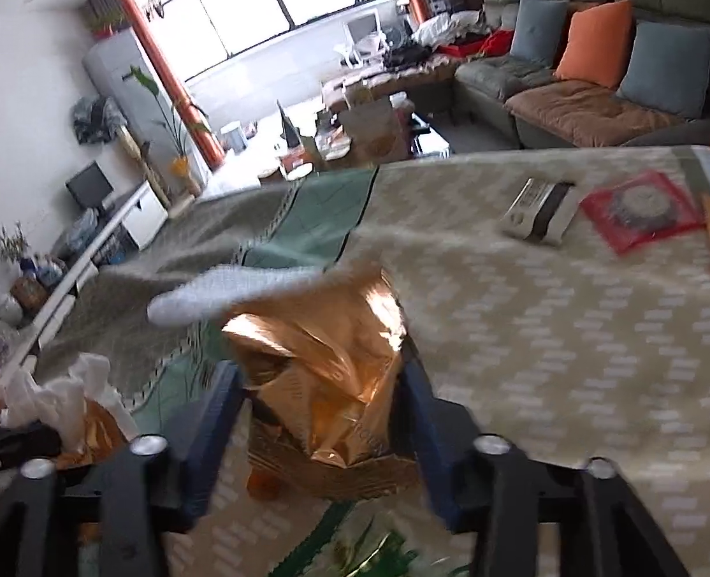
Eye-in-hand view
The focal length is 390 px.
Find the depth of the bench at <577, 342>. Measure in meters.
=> About 0.160m
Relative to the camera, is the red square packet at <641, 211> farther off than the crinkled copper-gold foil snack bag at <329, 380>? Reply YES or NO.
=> YES
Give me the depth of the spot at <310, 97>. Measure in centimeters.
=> About 409.9cm
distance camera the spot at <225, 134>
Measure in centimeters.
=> About 348.2cm
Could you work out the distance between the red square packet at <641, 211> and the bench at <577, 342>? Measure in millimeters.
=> About 107mm
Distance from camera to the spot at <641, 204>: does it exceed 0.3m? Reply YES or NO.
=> NO
